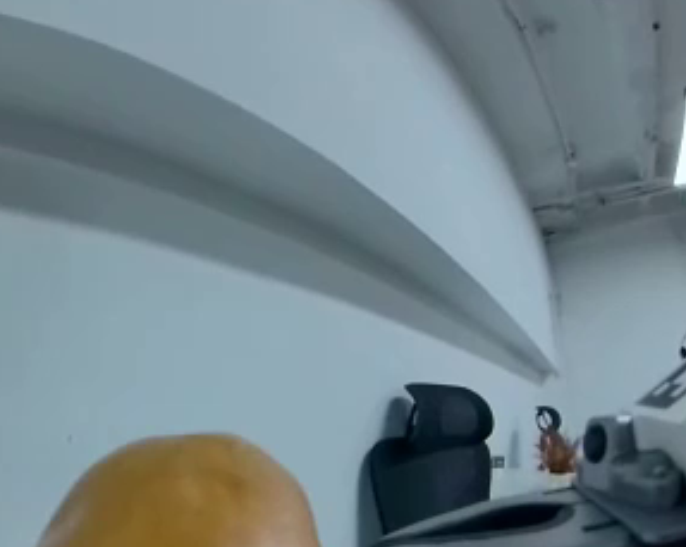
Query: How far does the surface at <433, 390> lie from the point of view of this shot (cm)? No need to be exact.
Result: about 96 centimetres
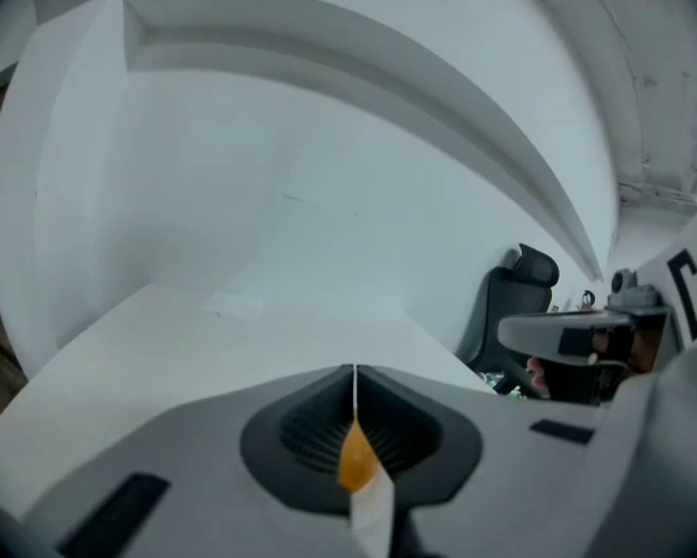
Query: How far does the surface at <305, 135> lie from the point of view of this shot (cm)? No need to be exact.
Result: about 40 centimetres
